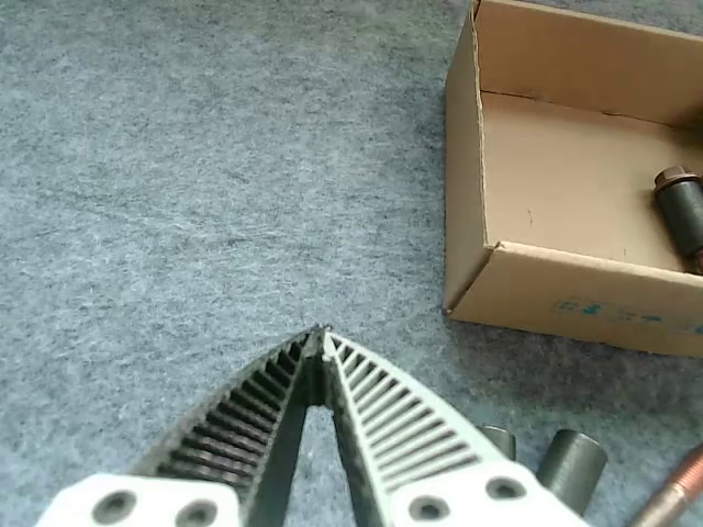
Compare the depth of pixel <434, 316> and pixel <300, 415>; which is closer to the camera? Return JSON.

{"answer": "pixel <300, 415>"}

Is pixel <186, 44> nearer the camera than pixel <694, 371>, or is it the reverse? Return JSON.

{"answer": "pixel <694, 371>"}

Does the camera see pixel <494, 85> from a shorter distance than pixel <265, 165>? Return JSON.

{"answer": false}

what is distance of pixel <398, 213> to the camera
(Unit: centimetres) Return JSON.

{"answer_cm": 23.0}

